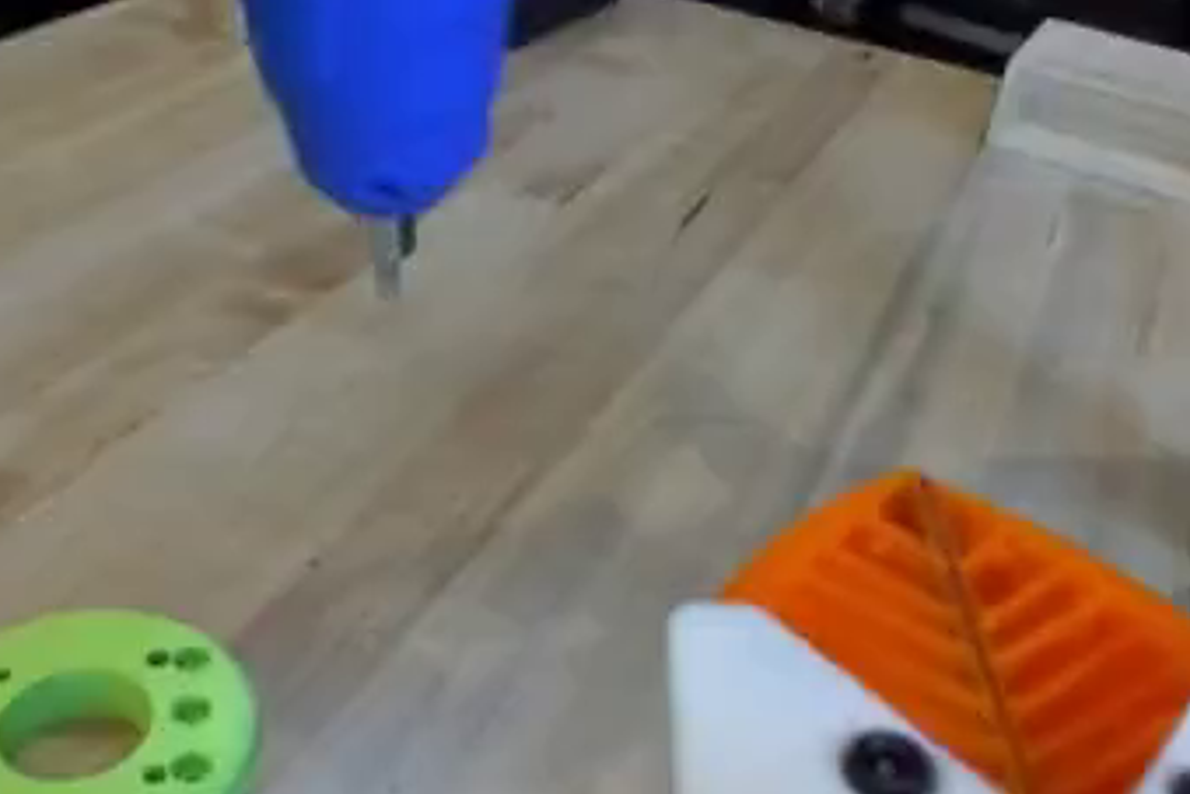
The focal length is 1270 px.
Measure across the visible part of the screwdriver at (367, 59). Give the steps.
Real size ≈ 3.7 cm
Edges: (257, 59), (498, 59)
Size in the image = 498 - 257 = 241 px
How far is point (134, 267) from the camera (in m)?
0.54
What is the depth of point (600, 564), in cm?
42.4
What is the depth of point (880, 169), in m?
0.72
